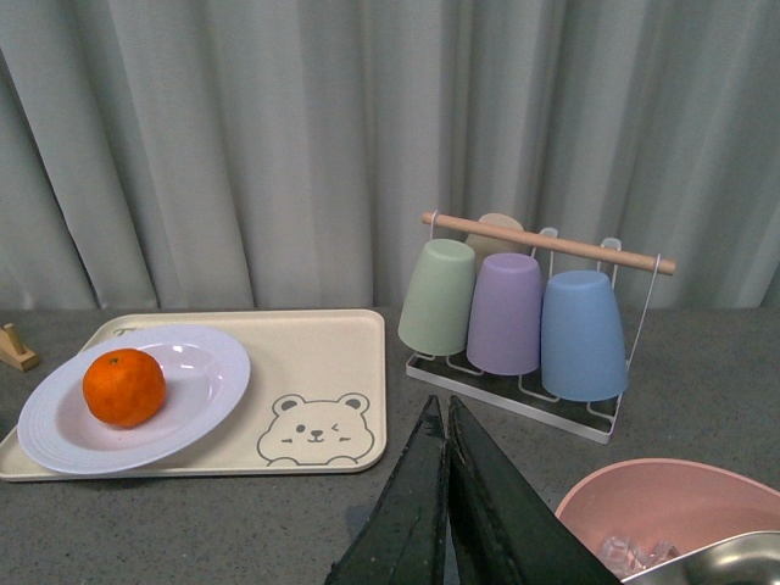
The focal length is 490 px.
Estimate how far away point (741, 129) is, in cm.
60.5
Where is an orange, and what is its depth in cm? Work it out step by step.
Location: (123, 384)
Endpoints: (112, 351), (136, 424)
Apparent size = √((136 − 112)² + (424 − 351)²) = 77 px
Real size ≈ 7.8 cm
Depth = focal length × real size ÷ apparent size = 490 × 7.8 ÷ 77 = 49.6 cm
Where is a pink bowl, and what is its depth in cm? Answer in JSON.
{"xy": [689, 505], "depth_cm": 34.0}
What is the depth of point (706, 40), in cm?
56.0
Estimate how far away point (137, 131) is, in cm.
58.4
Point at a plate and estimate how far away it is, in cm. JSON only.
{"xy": [204, 365], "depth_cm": 57.8}
